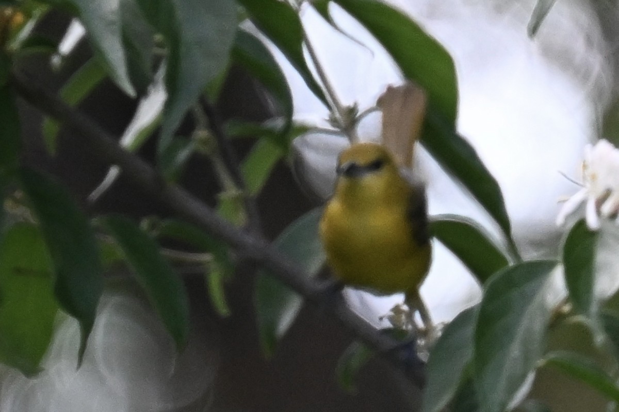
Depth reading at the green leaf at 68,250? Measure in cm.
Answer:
Approximately 47.0 centimeters
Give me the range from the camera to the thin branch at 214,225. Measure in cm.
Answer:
Approximately 49.9 centimeters
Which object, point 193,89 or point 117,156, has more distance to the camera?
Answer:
Point 117,156
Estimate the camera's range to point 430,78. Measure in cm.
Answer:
Approximately 49.4 centimeters
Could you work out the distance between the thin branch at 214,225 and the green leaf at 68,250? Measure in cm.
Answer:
Approximately 6.0 centimeters
